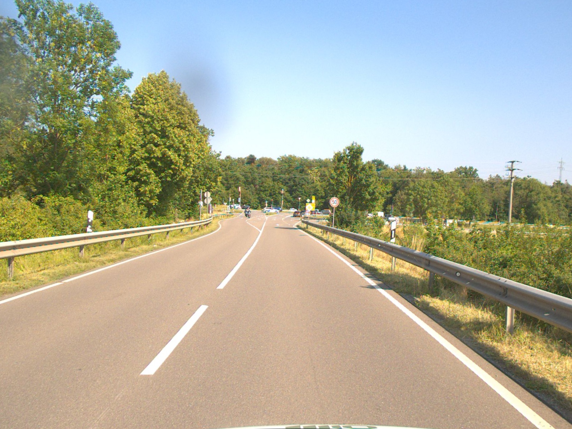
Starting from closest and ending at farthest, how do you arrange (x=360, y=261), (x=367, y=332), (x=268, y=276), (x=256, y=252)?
1. (x=367, y=332)
2. (x=268, y=276)
3. (x=360, y=261)
4. (x=256, y=252)

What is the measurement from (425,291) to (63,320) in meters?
6.57

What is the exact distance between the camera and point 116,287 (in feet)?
37.1

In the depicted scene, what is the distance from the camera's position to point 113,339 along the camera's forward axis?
683 cm

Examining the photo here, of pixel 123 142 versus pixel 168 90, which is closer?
pixel 123 142

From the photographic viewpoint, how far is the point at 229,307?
30.2ft

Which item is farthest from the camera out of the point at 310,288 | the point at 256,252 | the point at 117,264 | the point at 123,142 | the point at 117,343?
the point at 123,142

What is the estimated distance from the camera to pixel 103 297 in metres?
10.1

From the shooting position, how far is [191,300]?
9834 mm

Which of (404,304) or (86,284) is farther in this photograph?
(86,284)

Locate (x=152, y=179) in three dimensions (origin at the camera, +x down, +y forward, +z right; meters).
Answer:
(-2.07, 36.06, -8.27)

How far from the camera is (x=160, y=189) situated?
1397 inches

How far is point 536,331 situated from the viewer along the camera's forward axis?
841 centimetres

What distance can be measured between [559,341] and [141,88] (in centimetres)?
3347

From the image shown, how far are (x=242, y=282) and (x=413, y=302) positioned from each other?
3.97 metres

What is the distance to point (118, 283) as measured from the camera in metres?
12.0

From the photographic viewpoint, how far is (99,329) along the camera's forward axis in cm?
746

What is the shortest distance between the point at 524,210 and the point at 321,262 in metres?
8.30

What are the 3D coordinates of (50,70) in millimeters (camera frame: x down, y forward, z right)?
(-4844, 20546, -8296)

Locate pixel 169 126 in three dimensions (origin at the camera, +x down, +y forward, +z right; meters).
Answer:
(-5.27, 36.17, -7.27)

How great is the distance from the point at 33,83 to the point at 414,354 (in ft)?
68.4

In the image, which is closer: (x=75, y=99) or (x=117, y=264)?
(x=117, y=264)

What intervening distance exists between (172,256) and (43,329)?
11840 millimetres
